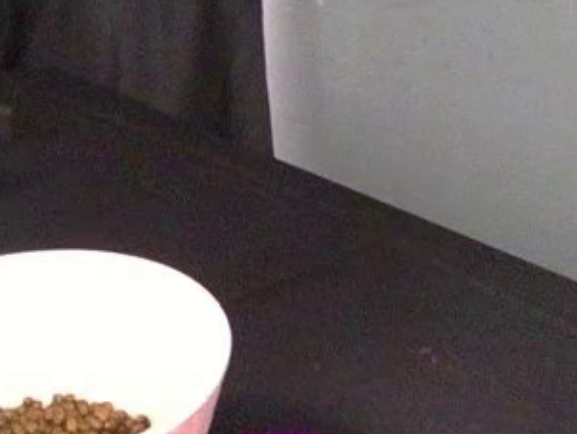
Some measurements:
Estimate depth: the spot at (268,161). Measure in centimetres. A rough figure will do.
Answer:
61 cm.
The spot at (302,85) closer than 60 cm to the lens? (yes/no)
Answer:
No.
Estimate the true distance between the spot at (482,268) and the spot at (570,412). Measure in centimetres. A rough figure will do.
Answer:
13 cm.
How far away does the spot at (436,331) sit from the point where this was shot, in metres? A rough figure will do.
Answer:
0.40 m.
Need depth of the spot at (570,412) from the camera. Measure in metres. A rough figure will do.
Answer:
0.34 m.
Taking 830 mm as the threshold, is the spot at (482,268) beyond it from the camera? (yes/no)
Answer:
No.
